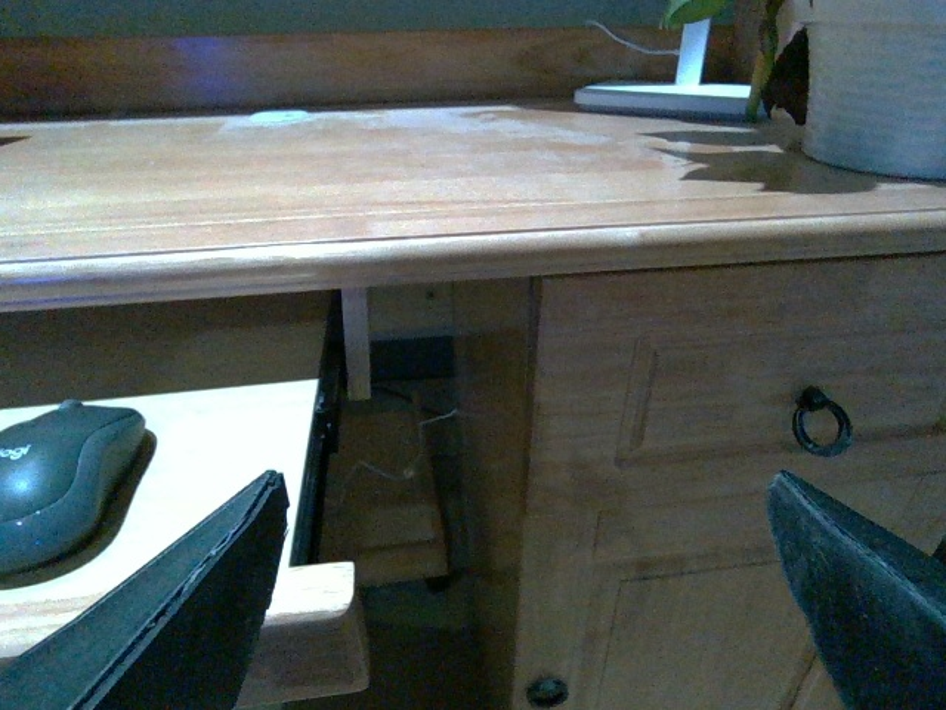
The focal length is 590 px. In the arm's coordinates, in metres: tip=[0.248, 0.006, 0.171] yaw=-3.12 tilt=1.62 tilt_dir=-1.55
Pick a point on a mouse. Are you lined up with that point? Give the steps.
Mouse: pixel (67, 457)
Spot straight below the gripper: (518, 640)
Gap right in the image ≈ -0.168 m
Gap up in the image ≈ 0.106 m
Image right, in the arm's axes = (cos(yaw), sin(yaw)) = (cos(-3.12), sin(-3.12)) = (-1.000, -0.022)
Image up, in the arm's axes = (-sin(yaw), cos(yaw)) = (0.022, -1.000)
Move = gap right × image right + gap up × image up = -0.168 × (-1.000, -0.022) + 0.106 × (0.022, -1.000) = (0.170, -0.102) m
Goal = tip + move = (0.248, 0.006) + (0.170, -0.102) = (0.418, -0.096) m
Length of the move = √(0.170² + (-0.102)²) = 0.198 m
Lined up (within 0.02 m)? 0.198 ≥ 0.02, so no
